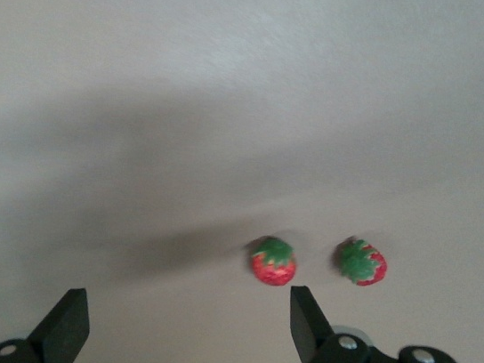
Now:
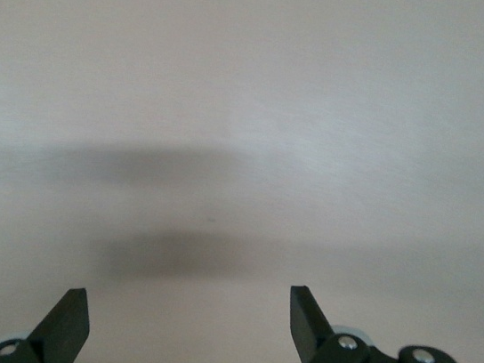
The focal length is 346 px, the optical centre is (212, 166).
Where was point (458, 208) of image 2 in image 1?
[225, 63]
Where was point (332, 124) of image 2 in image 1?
[43, 12]
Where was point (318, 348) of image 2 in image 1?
on the gripper
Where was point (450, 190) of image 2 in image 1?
[209, 45]
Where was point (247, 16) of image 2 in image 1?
out of view
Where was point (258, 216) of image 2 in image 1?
[11, 152]
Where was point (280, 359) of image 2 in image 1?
[107, 288]
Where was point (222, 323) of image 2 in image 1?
[31, 276]
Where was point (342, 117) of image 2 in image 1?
[51, 0]
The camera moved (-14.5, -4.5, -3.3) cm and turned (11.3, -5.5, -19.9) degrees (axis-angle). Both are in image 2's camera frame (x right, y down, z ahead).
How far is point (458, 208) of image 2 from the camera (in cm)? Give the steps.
In image 1: (225, 63)
Lens distortion: small
Corrected for the turn = (225, 63) rotated by (-11.3, 5.5, 19.9) degrees = (279, 148)
Disparity in x = 279 - 458 = -179 px
Pixels from centre = 279 - 212 = 67 px
Depth = (focal length × move right - pixels from centre × move ahead) / disparity = (346 × (-14.5) - 67 × (-3.3)) / (-179) = (-5017 - (-221.1)) / (-179) = -4795.9 / (-179) = 26.8 cm
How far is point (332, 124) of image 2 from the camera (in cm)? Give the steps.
In image 1: (43, 12)
Lens distortion: small
Corrected for the turn = (43, 12) rotated by (-11.3, 5.5, 19.9) degrees = (137, 54)
Disparity in x = 137 - 332 = -195 px
Pixels from centre = 137 - 212 = -75 px
Depth = (focal length × move right - pixels from centre × move ahead) / disparity = (346 × (-14.5) - (-75) × (-3.3)) / (-195) = (-5017 - 247.5) / (-195) = -5264.5 / (-195) = 27.0 cm
